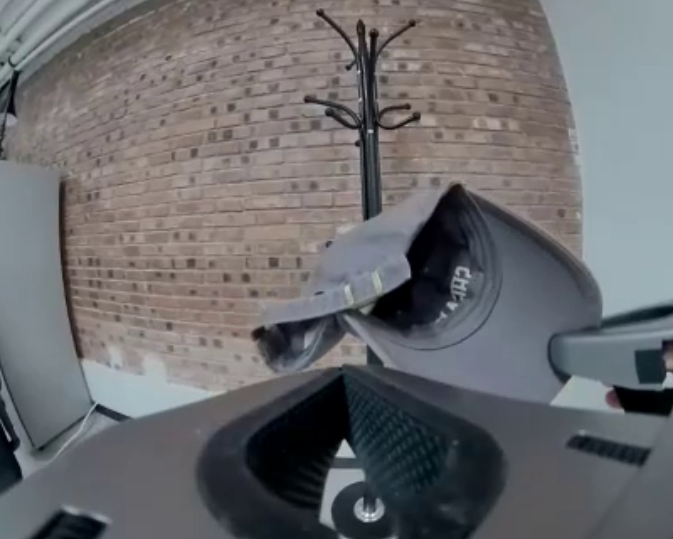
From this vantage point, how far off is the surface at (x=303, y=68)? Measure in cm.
85.6 cm
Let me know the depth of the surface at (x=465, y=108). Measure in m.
0.835 m
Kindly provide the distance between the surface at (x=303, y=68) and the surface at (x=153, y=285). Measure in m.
1.202 m
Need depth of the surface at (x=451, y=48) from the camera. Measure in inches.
30.9 in
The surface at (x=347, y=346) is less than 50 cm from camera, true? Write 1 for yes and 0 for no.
0
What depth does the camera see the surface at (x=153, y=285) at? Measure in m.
1.079 m
